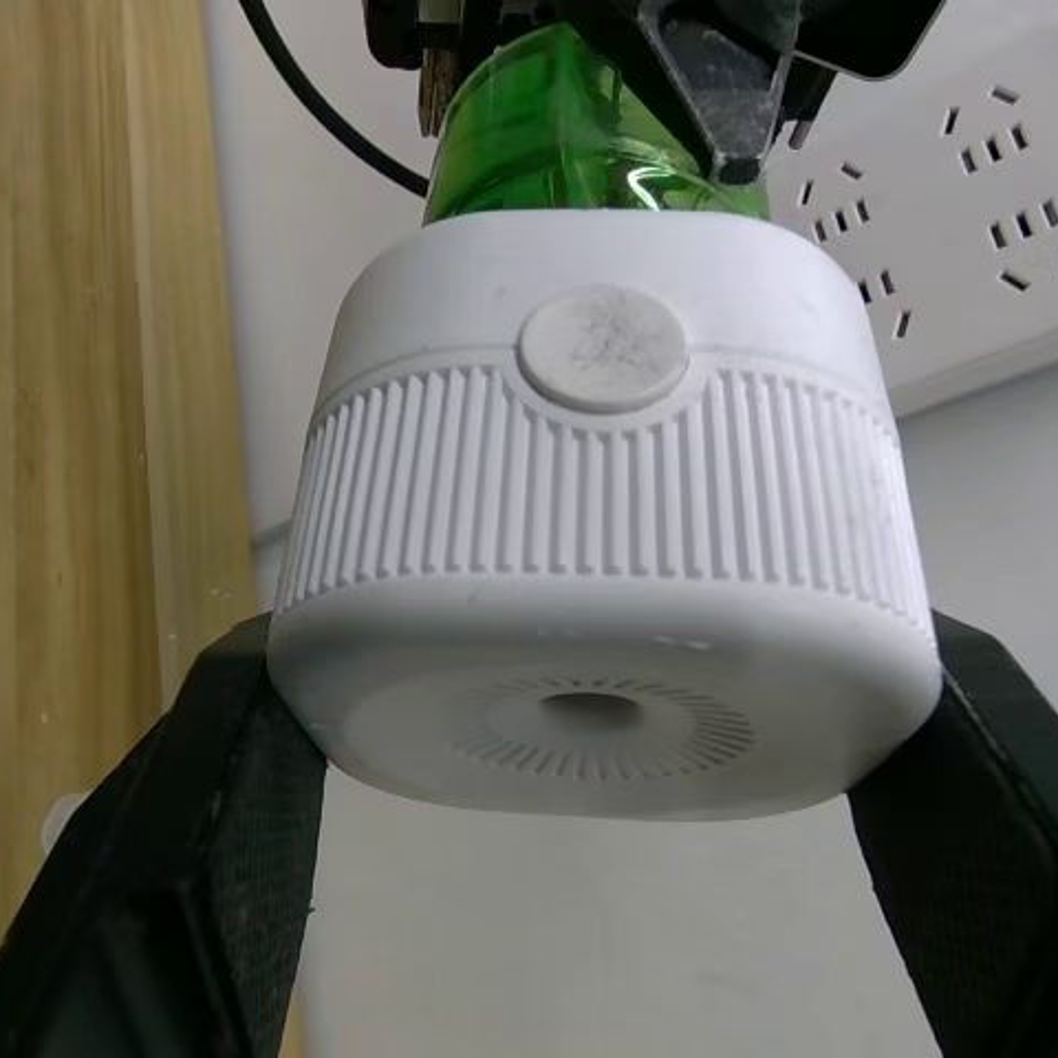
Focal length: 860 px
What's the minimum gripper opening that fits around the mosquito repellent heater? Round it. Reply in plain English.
A grasp on the mosquito repellent heater requires a jaw opening of about 5 cm.
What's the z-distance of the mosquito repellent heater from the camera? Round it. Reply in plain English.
The estimated depth of the mosquito repellent heater from the camera is 6 cm.
